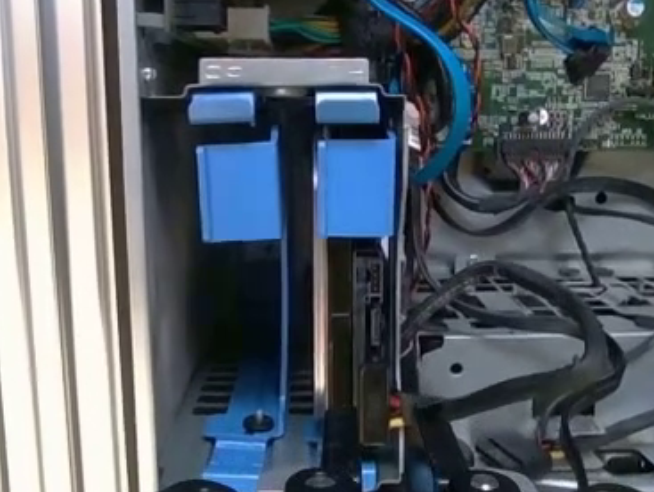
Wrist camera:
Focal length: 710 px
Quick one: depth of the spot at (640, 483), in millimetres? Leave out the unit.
247
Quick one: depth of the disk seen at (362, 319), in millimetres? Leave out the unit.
200
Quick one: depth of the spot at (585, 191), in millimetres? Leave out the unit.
325
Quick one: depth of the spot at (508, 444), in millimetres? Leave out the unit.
246
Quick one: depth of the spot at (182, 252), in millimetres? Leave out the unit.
236
